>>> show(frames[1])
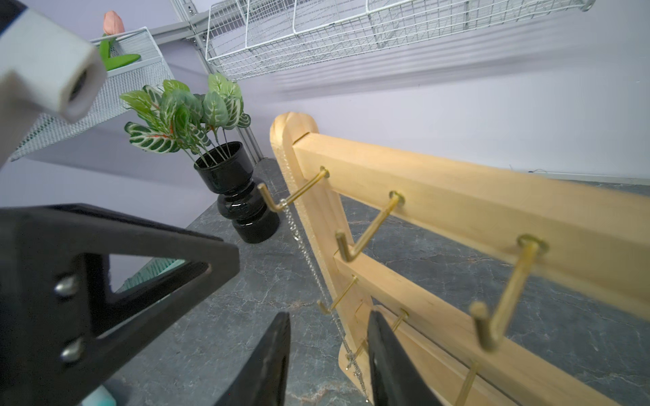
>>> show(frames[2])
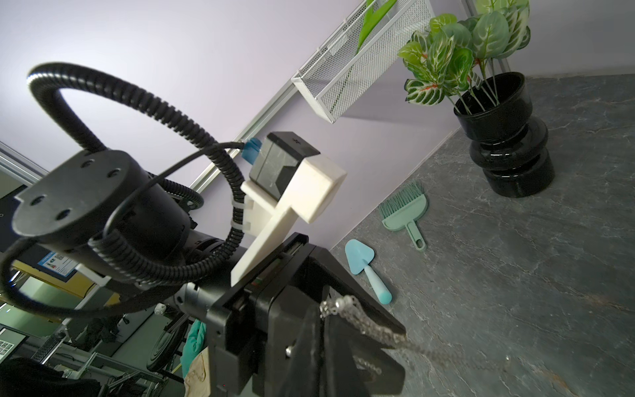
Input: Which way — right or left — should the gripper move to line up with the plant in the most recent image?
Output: right
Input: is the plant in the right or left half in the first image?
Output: left
